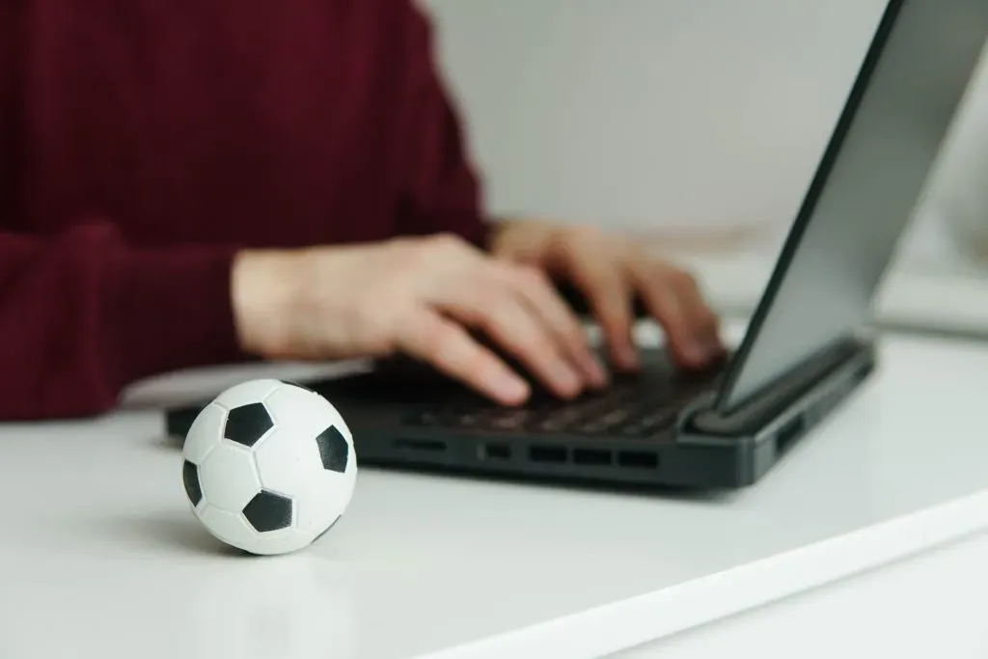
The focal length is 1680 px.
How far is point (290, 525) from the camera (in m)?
0.62
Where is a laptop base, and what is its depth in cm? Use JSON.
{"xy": [587, 455], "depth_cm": 70.1}
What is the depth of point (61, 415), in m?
0.86
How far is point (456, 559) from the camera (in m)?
0.62
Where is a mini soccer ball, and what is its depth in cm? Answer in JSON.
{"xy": [269, 466], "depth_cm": 62.1}
